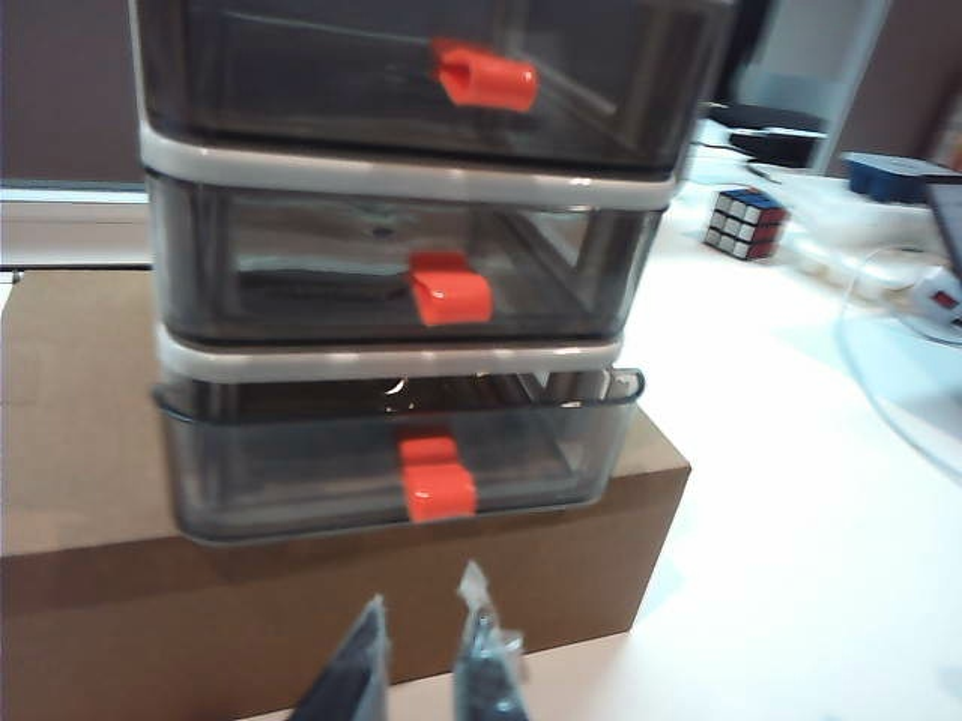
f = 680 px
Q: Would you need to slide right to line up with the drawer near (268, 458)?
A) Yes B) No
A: B
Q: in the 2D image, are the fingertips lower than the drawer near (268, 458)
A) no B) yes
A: B
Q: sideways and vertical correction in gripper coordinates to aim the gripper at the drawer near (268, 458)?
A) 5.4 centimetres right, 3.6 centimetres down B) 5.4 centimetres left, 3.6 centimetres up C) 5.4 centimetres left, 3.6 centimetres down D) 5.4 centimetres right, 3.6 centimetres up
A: C
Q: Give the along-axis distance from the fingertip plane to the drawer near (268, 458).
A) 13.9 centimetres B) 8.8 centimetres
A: B
